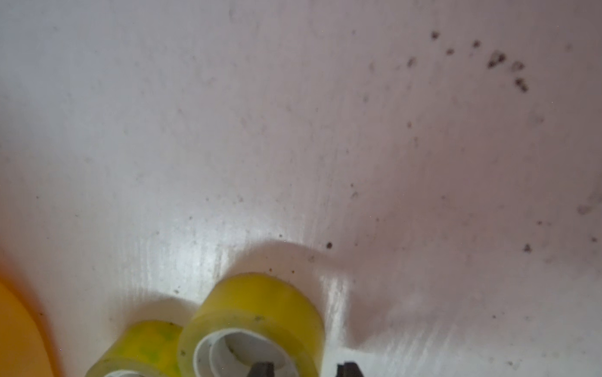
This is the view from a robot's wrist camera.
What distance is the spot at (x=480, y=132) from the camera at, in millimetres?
71 millimetres.
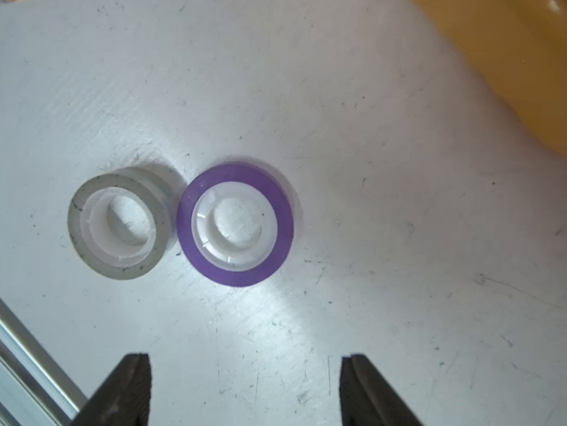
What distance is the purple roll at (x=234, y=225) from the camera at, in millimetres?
156 millimetres.
